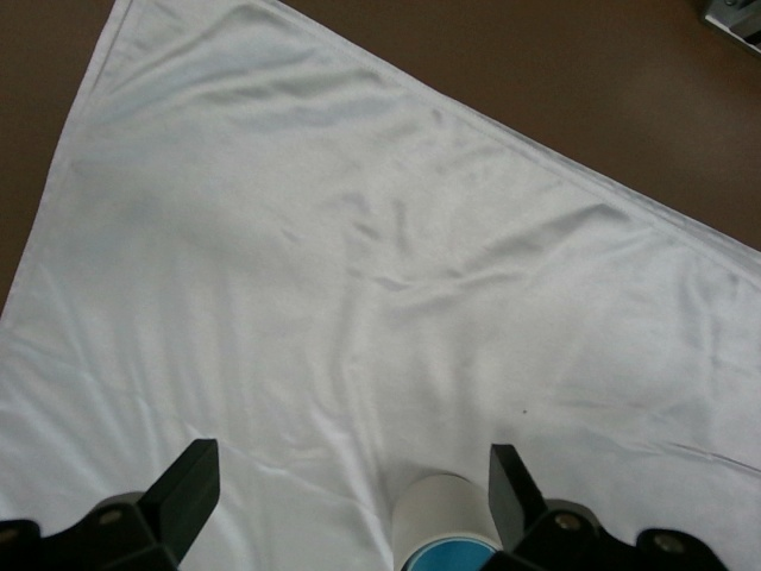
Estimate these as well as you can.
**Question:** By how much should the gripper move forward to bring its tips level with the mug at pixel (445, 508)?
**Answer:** 19.1 cm.

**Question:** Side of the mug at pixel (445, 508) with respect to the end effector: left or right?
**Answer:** Right.

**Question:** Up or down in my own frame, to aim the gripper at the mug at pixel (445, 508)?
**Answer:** Down.

